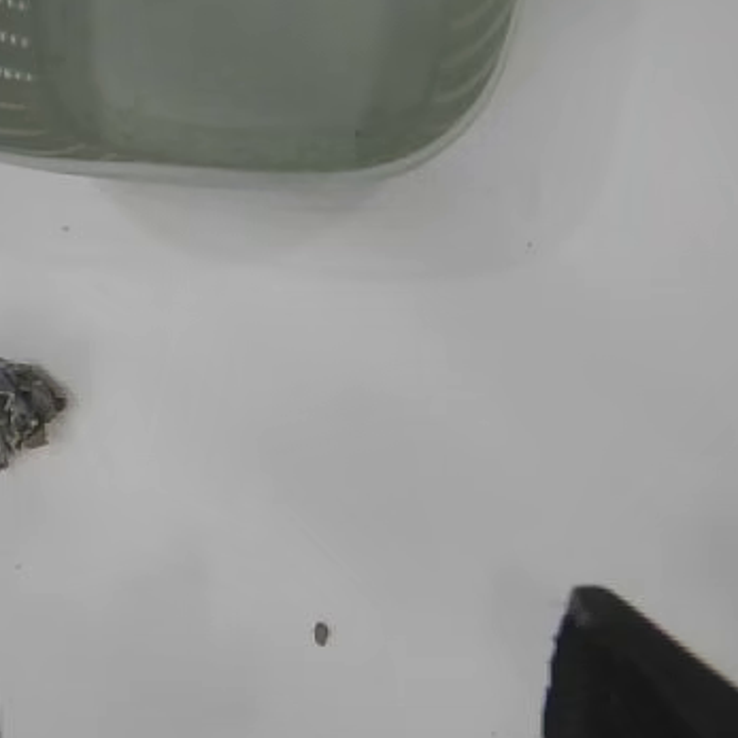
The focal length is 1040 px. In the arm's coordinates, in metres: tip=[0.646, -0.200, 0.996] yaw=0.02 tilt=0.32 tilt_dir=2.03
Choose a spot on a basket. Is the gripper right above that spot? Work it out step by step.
Basket: at (188, 41)
Where the gripper would land: (341, 391)
Gap right in the picture ≈ -0.048 m
Gap up in the picture ≈ 0.106 m
Picture right, in the arm's axes = (cos(yaw), sin(yaw)) = (cos(0.02), sin(0.02)) = (1.000, 0.020)
Picture up, in the arm's axes = (-sin(yaw), cos(yaw)) = (-0.020, 1.000)
Move = gap right × picture right + gap up × picture up = -0.048 × (1.000, 0.020) + 0.106 × (-0.020, 1.000) = (-0.050, 0.105) m
Target = tip + move = (0.646, -0.200) + (-0.050, 0.105) = (0.596, -0.095) m
Distance to move = √((-0.050)² + 0.105²) = 0.116 m
Lined up (within 0.02 m)? 0.116 ≥ 0.02, so no
